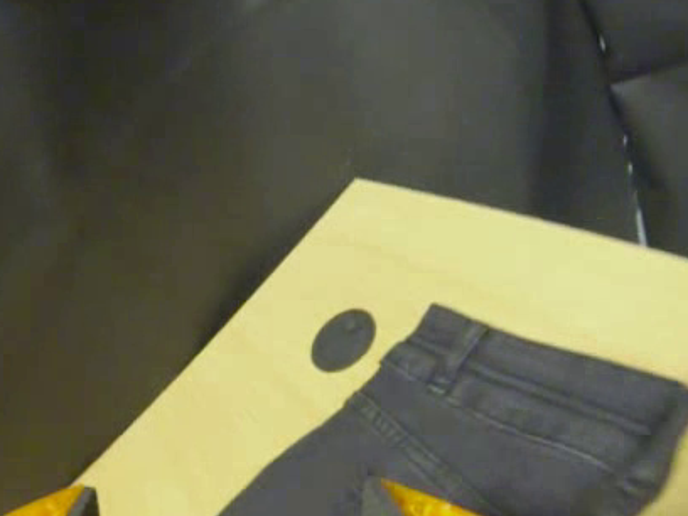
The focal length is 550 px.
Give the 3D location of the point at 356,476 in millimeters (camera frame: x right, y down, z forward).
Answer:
(12, 136, 277)

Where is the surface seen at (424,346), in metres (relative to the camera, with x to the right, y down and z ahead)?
(0.048, 0.057, 0.308)

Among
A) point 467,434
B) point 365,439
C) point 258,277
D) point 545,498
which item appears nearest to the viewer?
point 545,498

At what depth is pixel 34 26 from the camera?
0.989ft

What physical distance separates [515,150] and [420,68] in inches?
6.02

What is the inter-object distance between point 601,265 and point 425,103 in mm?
292

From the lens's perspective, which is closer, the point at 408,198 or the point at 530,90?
the point at 408,198

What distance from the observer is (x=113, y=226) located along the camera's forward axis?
1.265 ft

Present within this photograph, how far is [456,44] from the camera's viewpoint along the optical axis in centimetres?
50.4

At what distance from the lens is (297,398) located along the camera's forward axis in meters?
0.371

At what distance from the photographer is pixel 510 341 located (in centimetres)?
27.0

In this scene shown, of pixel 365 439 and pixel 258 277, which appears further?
pixel 258 277

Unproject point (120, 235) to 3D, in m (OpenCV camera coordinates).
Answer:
(-0.172, -0.021, 0.392)

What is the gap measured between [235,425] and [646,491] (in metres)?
0.302

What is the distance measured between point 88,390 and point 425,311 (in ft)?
0.958

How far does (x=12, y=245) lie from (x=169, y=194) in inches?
5.19

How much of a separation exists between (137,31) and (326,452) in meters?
0.362

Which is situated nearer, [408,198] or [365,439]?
[365,439]

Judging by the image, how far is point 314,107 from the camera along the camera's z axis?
1.528 ft

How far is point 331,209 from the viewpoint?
509mm

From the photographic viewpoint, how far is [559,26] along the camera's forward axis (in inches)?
21.78

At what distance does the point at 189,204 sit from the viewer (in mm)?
422

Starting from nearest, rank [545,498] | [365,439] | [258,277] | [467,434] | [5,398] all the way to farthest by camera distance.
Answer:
[545,498] → [467,434] → [365,439] → [5,398] → [258,277]
